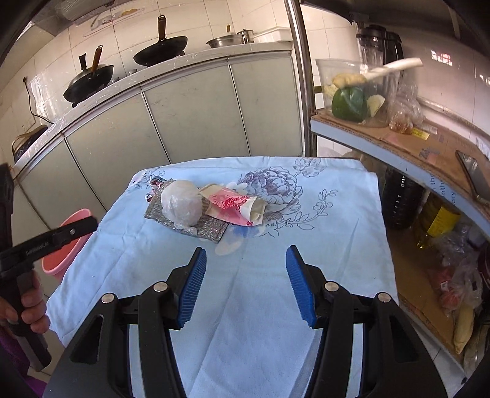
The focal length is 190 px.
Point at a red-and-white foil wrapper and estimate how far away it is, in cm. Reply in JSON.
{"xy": [233, 208], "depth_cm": 24.4}
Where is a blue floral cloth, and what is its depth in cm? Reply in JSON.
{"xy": [245, 342], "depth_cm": 14.1}
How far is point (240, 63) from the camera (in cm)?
69.5
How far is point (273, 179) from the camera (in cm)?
30.6
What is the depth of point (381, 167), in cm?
54.6
